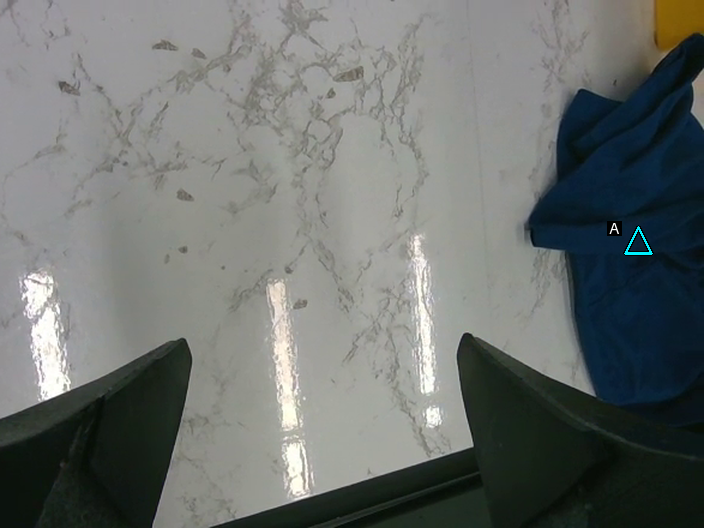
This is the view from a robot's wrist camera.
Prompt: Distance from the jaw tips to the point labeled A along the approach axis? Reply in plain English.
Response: About 22.0 cm, forward only.

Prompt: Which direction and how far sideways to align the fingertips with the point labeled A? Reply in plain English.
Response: About 28.2 cm right, I think.

